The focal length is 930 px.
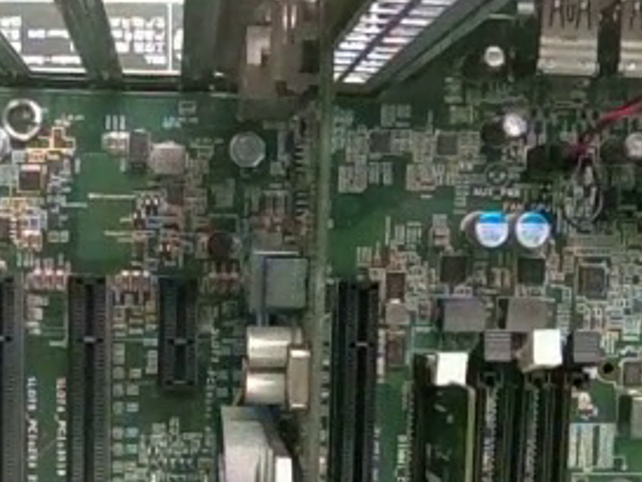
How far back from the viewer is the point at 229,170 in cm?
21.7

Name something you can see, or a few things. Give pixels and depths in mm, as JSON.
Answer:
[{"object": "motherboard", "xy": [123, 212], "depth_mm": 213}]

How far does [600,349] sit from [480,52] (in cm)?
7.3

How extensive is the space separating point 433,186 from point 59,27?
9.8 cm

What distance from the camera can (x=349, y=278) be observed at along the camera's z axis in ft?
0.722

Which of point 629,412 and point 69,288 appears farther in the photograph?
point 629,412

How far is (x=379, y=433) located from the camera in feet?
0.723

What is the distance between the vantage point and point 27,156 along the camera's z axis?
0.209 meters

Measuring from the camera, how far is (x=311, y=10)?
15.1 centimetres

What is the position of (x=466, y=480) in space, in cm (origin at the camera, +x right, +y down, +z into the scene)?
(3.4, 5.7, 22.1)

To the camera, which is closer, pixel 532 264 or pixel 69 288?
pixel 69 288

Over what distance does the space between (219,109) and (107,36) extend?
48 mm

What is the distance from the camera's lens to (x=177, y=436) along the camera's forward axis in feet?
0.699

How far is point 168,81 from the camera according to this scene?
0.208 metres

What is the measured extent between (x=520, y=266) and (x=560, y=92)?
4.1cm

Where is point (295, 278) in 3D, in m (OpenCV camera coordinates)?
(-0.006, 0.008, 0.203)

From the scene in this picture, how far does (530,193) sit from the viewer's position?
0.746 feet
